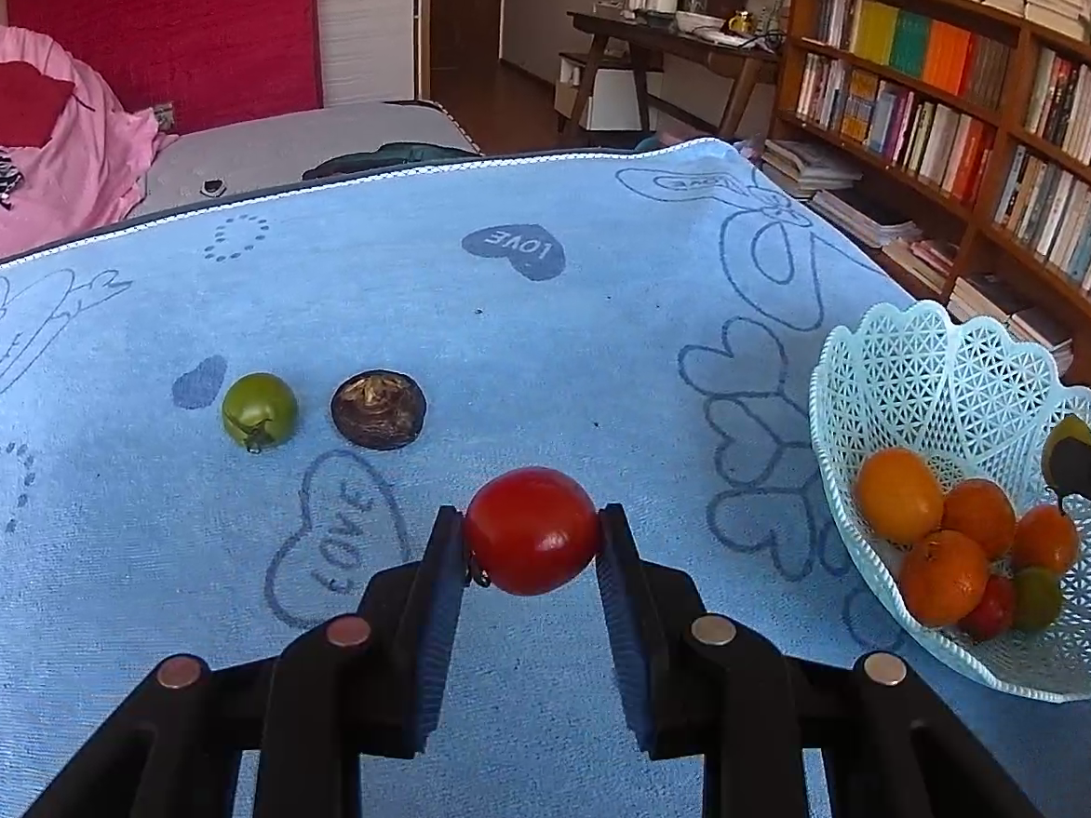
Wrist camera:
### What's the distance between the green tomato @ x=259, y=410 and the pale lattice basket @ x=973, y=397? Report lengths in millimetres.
361 millimetres

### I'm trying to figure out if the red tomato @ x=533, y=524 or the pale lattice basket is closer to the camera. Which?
the red tomato

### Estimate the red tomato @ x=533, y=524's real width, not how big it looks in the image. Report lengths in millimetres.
27 millimetres

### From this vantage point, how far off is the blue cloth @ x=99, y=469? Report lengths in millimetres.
211 millimetres

